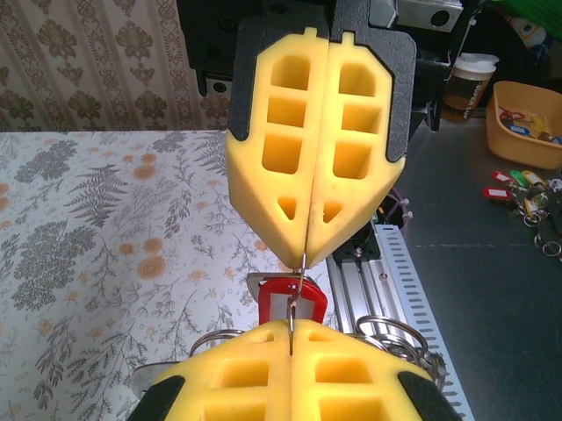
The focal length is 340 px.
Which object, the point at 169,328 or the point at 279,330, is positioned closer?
the point at 279,330

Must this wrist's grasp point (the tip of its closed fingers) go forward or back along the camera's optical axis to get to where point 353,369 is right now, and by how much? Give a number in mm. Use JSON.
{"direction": "back", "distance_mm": 22}

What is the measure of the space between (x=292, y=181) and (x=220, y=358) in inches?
1.83

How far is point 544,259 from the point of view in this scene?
0.53 meters

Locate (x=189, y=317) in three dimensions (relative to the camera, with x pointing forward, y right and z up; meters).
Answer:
(0.444, -0.123, -0.139)

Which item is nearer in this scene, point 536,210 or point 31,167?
point 536,210

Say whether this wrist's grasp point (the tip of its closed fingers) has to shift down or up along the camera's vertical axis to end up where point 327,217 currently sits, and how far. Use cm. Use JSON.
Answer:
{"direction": "up", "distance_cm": 3.2}

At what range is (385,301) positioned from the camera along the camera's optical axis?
47.2cm

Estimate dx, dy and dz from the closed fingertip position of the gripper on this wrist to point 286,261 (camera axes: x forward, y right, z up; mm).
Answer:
(4, -1, 20)

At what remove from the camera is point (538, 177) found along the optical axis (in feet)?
2.14

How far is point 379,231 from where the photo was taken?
56.0cm

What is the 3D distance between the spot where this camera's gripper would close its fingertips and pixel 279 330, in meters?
0.01

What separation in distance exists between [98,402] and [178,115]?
587mm

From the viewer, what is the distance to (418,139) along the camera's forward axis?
2.434 feet

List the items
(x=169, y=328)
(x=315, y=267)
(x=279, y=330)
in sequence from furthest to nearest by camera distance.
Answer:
(x=315, y=267) → (x=169, y=328) → (x=279, y=330)

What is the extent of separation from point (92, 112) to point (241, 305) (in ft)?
1.92

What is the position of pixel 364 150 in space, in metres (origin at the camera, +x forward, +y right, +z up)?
(0.096, 0.023, 0.017)

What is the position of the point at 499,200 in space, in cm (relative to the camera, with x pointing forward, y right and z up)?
(61.2, 38.8, 1.9)

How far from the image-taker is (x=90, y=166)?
0.64 metres

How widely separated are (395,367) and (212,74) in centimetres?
13.1

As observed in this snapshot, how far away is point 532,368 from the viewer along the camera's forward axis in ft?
1.37

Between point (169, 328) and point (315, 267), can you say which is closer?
point (169, 328)

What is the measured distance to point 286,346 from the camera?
74 mm

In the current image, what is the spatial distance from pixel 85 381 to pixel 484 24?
53.30 inches

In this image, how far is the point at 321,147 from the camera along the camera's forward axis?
93 mm

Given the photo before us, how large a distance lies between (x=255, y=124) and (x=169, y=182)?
0.56 meters

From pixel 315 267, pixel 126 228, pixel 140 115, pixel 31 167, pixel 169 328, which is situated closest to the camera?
pixel 169 328
